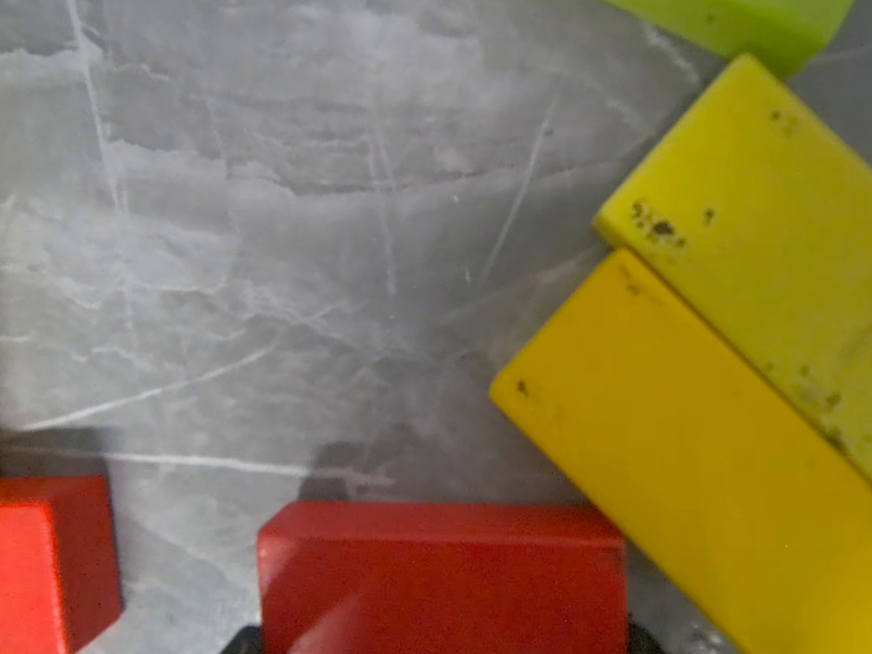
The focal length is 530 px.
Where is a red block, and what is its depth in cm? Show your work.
Pixel: (427, 609)
Opposite edges: (261, 607), (626, 617)
Size in pixels = √((626 − 261)² + (617 − 607)²) = 365 px
Real size ≈ 5.6 cm
Distance from the camera = focal length × real size ÷ size in pixels = 530 × 5.6 ÷ 365 = 8.1 cm
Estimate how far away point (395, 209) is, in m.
0.097
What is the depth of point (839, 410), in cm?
7.6
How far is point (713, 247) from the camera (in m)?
0.078
